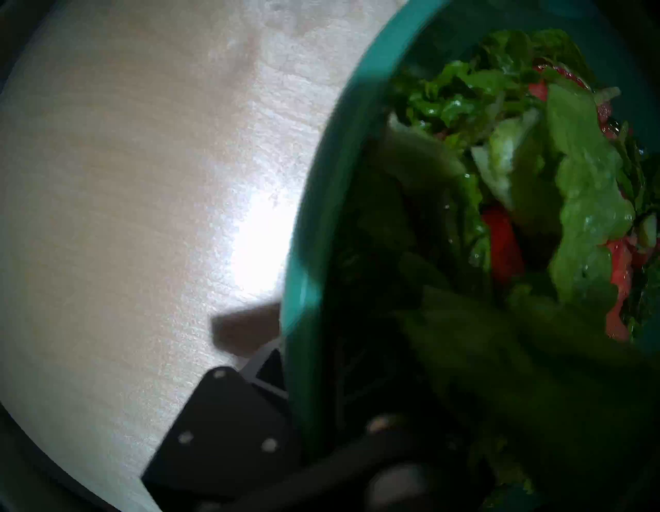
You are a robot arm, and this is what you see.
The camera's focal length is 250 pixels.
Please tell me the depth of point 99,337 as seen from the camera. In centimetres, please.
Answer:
roughly 12.8 centimeters
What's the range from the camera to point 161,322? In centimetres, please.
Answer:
roughly 12.7 centimeters
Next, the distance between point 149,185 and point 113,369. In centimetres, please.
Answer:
roughly 11.3 centimeters
